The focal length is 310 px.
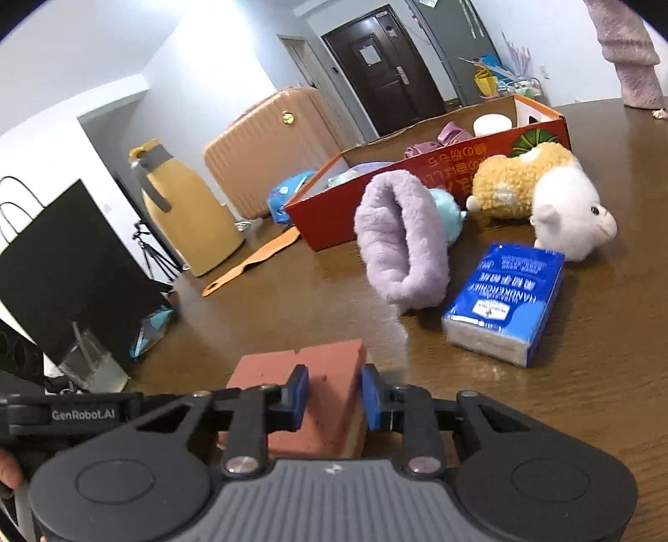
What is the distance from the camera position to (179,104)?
2.546 metres

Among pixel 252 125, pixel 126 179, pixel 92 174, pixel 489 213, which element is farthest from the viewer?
pixel 126 179

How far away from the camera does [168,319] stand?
1.560 ft

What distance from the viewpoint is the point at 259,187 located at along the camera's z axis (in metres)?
0.662

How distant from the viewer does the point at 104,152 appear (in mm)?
3178

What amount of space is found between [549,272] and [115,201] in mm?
3130

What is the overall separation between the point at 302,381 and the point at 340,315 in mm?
145

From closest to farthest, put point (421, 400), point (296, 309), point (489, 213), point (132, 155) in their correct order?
1. point (421, 400)
2. point (489, 213)
3. point (296, 309)
4. point (132, 155)

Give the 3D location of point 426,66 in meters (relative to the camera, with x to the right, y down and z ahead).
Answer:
(1.297, -3.326, 3.341)

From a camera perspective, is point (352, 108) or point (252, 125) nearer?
point (252, 125)

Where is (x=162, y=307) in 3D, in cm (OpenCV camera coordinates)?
(-32.5, 1.3, 52.2)

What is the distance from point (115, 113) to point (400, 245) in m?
4.461

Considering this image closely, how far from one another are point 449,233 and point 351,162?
34.5cm

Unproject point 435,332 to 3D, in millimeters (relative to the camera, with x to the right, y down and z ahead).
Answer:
(65, 20, 193)

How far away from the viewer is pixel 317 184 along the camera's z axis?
16.77 inches

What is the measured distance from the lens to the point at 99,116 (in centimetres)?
238.1

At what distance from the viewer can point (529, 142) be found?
0.707 ft

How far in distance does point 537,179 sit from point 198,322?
0.440 meters

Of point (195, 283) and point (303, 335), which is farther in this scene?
point (195, 283)

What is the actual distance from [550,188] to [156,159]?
640 millimetres

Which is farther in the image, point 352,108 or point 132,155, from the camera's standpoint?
point 352,108

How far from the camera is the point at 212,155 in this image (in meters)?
0.628

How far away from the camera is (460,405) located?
84 mm
